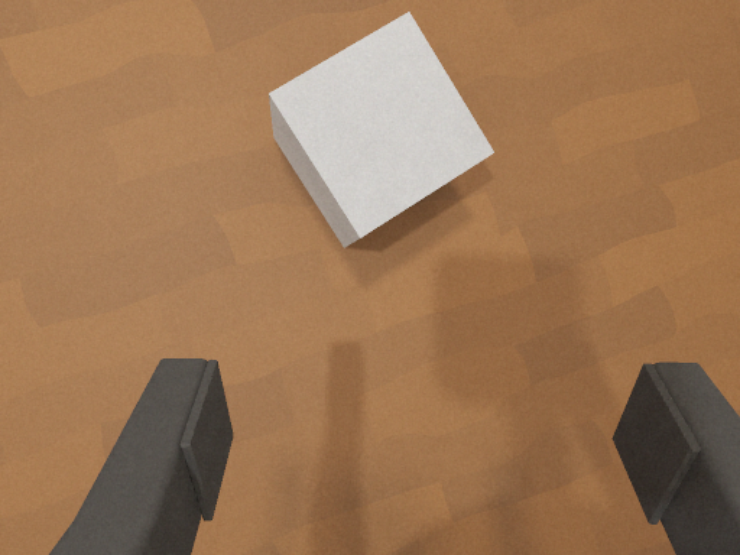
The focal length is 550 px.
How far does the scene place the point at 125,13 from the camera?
0.234 meters

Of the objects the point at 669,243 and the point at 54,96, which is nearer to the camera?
the point at 54,96

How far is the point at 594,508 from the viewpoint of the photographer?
264 millimetres

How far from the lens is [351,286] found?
0.247 metres

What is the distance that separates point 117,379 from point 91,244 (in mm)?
58

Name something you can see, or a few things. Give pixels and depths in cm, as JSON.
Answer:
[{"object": "cube", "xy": [375, 129], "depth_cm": 19.1}]

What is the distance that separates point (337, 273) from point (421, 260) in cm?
3.9

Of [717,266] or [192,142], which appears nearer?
[192,142]

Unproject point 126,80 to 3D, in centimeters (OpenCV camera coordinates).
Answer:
(-10.4, -8.4, 23.4)

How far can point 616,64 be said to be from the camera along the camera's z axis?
0.267 metres

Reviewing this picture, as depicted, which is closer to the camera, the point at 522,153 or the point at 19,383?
the point at 19,383

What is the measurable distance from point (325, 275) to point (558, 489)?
15.1 centimetres

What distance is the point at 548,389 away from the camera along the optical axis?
0.261 m

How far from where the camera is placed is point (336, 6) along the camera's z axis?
0.247 meters

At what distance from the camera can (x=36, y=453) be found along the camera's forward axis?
22.8 centimetres

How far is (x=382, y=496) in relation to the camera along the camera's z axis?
0.249 m

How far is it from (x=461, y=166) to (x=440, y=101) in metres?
0.024

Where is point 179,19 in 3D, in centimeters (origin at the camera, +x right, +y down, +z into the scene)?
(-8.2, -11.2, 23.7)
